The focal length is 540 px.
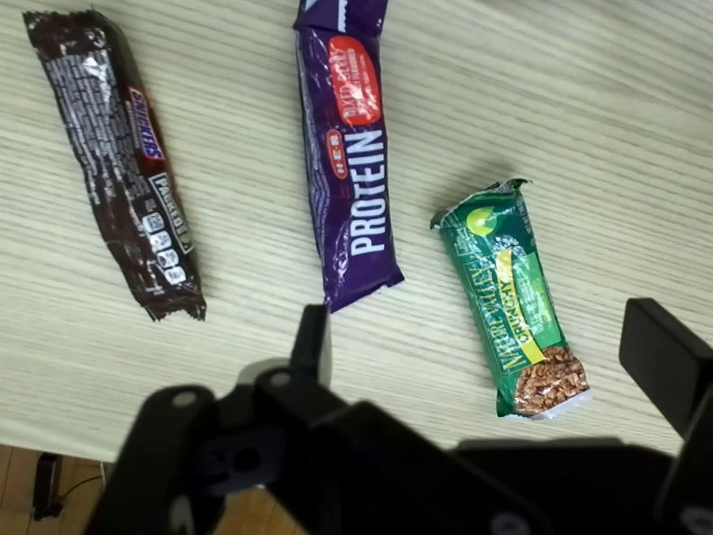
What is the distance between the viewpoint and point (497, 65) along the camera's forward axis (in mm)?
260

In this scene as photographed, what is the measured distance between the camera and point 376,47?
0.23 meters

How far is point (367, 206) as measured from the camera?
240 mm

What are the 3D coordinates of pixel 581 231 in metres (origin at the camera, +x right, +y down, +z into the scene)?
(0.122, -0.019, 0.289)

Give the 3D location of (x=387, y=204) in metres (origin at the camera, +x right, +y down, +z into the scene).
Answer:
(0.014, -0.029, 0.247)

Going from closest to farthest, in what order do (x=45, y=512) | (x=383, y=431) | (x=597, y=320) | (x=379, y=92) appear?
(x=383, y=431), (x=379, y=92), (x=597, y=320), (x=45, y=512)

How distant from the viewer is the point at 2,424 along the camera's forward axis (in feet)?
0.94

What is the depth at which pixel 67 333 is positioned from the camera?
27.6 cm

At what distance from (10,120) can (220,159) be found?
9.1cm

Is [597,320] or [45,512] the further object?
[45,512]

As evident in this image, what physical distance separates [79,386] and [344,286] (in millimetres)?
150

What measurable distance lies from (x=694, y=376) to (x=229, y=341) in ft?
0.72

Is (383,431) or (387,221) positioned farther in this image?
(387,221)

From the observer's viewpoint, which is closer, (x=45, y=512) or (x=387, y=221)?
(x=387, y=221)

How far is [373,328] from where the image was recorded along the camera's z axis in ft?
0.96

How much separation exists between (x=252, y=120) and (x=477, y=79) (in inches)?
4.34

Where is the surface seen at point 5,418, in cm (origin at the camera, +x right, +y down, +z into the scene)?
(-17.9, 7.7, 28.5)

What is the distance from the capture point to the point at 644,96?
0.27m

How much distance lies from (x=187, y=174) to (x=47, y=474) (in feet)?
3.44

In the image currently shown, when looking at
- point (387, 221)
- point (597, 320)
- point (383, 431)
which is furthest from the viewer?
point (597, 320)

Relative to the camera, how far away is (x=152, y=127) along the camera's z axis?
0.798 ft

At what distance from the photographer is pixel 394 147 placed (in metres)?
0.27

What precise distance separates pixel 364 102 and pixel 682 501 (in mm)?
190
